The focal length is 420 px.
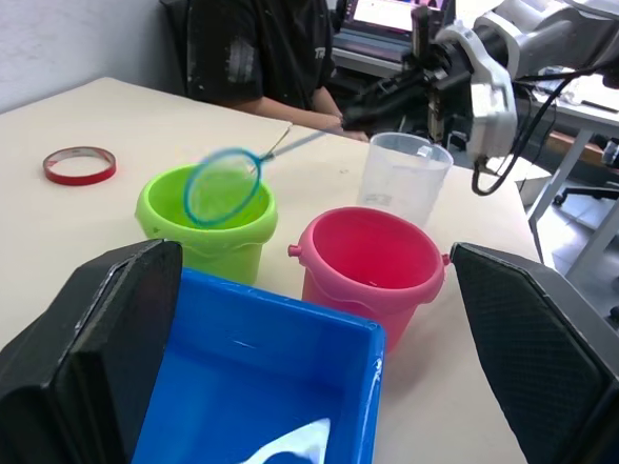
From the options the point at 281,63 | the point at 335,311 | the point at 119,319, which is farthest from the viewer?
the point at 281,63

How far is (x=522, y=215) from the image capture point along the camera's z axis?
617 millimetres

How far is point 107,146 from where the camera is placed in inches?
24.50

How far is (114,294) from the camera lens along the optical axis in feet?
0.215

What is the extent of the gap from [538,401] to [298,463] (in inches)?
9.00

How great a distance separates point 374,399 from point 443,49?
26.5 centimetres

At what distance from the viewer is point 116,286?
0.220 feet

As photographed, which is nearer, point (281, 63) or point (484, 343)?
point (484, 343)

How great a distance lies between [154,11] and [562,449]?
1060 millimetres

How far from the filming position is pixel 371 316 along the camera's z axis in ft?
0.991

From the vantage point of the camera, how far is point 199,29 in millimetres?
857

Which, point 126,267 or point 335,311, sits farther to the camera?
point 335,311

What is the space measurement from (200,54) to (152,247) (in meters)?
0.903

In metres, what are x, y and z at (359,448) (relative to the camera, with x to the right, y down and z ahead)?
(0.024, 0.107, 0.205)

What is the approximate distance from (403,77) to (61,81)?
0.685m

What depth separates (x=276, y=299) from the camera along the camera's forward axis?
282mm

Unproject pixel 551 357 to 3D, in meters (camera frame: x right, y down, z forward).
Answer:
(0.037, 0.019, 0.064)

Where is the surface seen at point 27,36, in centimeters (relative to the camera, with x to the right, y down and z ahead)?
(-46.6, -32.4, 67.0)

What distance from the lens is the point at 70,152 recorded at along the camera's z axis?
58.3cm

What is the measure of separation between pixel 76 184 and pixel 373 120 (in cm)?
38.8

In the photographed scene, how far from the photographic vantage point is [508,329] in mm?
75

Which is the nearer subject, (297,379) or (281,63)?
(297,379)

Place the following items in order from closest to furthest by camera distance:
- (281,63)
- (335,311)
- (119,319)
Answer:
(119,319) → (335,311) → (281,63)
